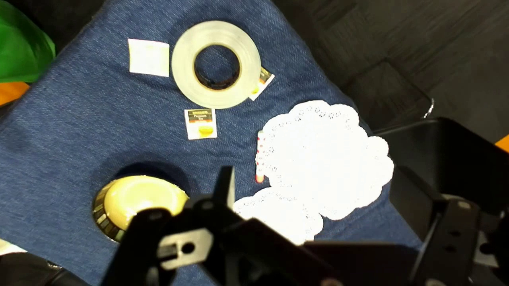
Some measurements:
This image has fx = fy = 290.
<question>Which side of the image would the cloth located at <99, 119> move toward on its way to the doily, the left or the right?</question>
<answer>right</answer>
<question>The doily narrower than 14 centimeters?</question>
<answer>no</answer>
